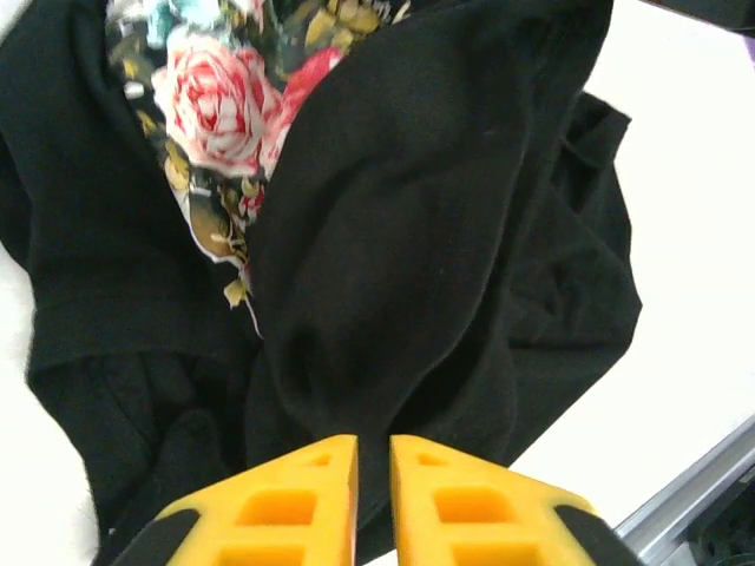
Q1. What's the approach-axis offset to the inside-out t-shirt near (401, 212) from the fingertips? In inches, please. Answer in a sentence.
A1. The fingertips would come level with the inside-out t-shirt near (401, 212) after a forward move of 3.4 inches.

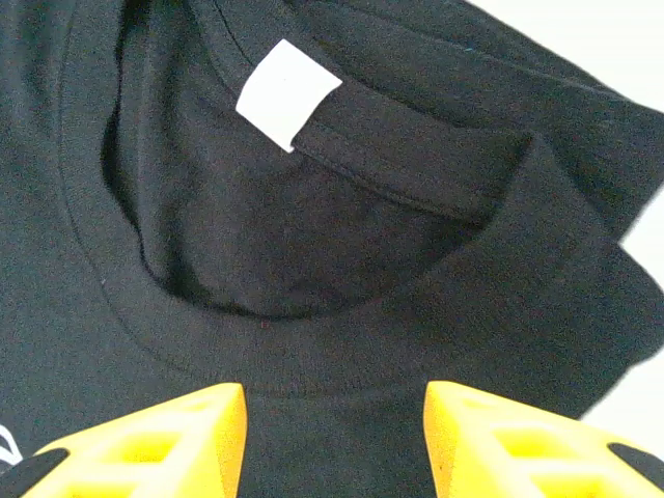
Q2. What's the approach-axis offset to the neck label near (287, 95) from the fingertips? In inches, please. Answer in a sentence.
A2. The fingertips would come level with the neck label near (287, 95) after a forward move of 3.0 inches.

